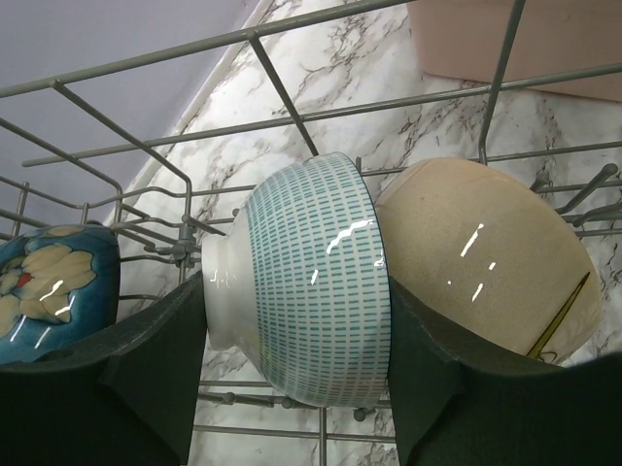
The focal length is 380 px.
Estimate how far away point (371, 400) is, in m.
0.136
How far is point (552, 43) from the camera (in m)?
0.237
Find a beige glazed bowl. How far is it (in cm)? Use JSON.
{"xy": [476, 245], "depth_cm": 14.1}
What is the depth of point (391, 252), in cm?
15.5
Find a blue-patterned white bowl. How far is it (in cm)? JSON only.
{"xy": [296, 281], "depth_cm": 12.5}
